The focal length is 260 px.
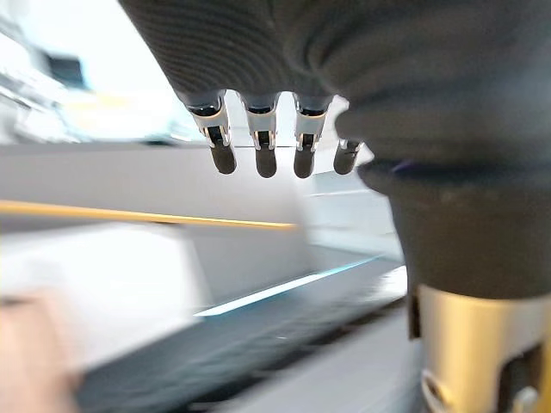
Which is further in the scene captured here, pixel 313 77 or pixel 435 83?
pixel 313 77

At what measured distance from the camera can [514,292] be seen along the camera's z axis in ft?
0.200

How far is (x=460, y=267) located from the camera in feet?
0.215

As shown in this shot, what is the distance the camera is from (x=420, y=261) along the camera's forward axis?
2.90 inches

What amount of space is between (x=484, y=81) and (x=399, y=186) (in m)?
0.026

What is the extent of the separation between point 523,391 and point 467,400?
0.016 m

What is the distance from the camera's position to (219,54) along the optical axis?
0.251 feet

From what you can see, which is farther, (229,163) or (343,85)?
(229,163)

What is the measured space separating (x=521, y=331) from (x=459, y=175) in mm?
41

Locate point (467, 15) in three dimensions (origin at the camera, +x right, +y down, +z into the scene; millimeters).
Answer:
(29, -32, 42)

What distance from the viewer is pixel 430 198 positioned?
60 millimetres

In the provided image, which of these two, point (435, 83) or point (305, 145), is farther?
point (305, 145)

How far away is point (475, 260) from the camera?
6.3cm

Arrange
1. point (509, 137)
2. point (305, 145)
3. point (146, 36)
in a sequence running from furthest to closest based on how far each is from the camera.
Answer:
point (305, 145) > point (146, 36) > point (509, 137)

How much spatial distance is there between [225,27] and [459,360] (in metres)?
0.110

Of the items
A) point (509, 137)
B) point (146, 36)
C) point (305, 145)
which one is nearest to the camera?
point (509, 137)

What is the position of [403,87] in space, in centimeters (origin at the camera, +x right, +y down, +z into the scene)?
(2.5, -2.7, 5.6)

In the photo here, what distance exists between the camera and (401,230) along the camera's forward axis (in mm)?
76

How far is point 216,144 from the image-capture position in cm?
15.4

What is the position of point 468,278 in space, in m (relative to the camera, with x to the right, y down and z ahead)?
(0.046, 0.016, 0.066)

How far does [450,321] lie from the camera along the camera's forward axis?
0.232 feet

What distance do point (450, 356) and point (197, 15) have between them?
11.4 centimetres
